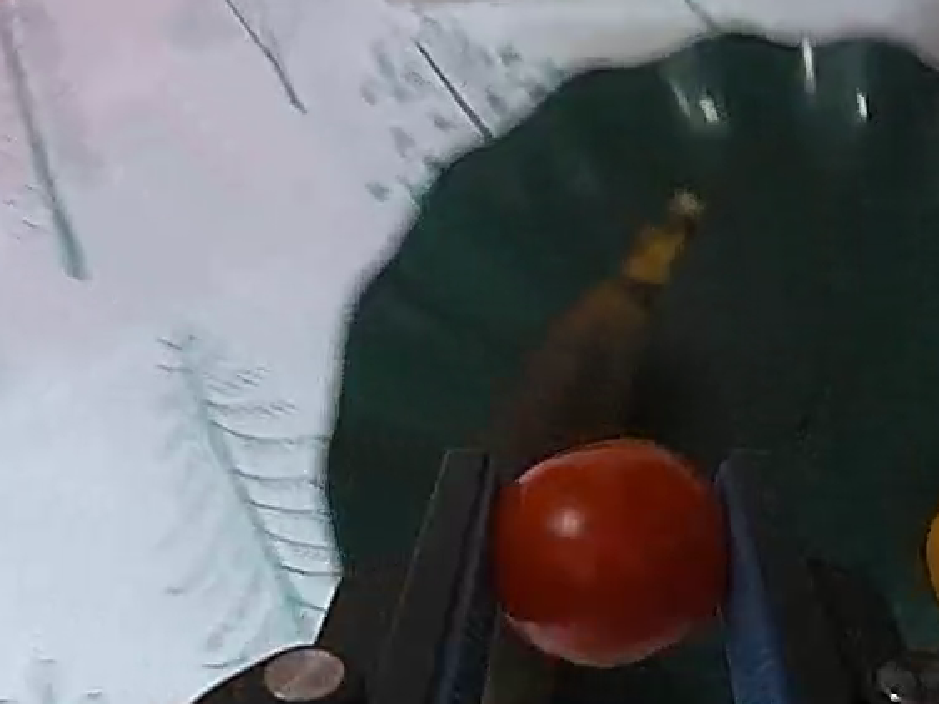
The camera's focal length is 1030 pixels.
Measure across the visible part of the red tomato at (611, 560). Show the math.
Real span ~ 2.7 cm
Edges: (574, 447), (644, 658)
Span in the image = sqrt((644 - 574)**2 + (658 - 447)**2) = 222 px
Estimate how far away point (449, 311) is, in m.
0.264
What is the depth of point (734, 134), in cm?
29.2
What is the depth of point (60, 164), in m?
0.318
